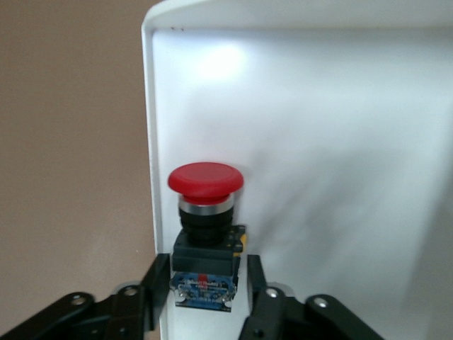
Reaching the red button near column 206, row 185 means the fingers travel 0.0 cm to the left, 5.6 cm up and 2.4 cm back.
